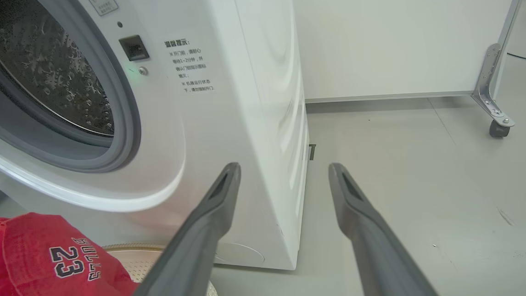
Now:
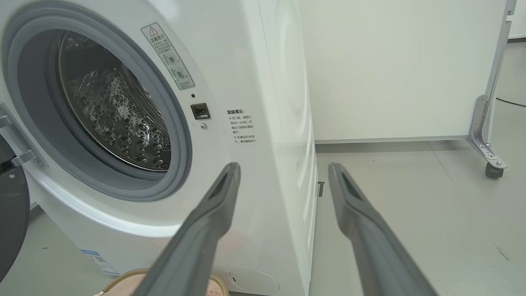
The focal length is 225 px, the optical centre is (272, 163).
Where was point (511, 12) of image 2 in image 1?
out of view
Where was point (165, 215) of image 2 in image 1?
[123, 187]
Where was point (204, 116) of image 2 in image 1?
[141, 56]
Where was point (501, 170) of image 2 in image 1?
[507, 128]
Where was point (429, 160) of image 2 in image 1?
[429, 119]
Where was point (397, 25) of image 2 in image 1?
out of view
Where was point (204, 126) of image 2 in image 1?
[143, 71]
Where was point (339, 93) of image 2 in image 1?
[333, 41]
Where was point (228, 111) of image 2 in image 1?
[167, 43]
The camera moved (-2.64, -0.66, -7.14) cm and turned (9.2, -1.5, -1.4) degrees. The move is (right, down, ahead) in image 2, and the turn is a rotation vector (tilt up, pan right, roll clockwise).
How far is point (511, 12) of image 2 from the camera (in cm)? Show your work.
Same point in image 1: out of view, so can't triangulate
Estimated depth ≈ 60.2 cm
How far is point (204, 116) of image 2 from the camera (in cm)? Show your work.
Same point in image 1: (141, 56)
Lens distortion: small
With the camera's turn undone = (141, 56) rotated by (-9.2, 1.5, 1.4) degrees = (158, 96)
Shift in x = 158 - 204 = -46 px
Pixels from centre = 158 - 272 = -114 px
Depth = (focal length × move right - pixels from centre × move ahead) / shift = (225 × (-2.64) - (-114) × (-7.14)) / (-46) = (-594 - 813.96) / (-46) = -1407.96 / (-46) = 30.6 cm
